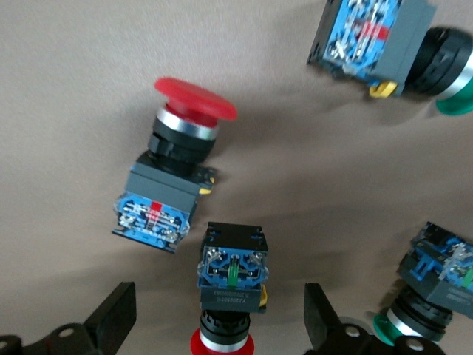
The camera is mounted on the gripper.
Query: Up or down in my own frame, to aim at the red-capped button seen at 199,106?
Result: up
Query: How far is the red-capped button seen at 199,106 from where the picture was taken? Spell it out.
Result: twelve centimetres
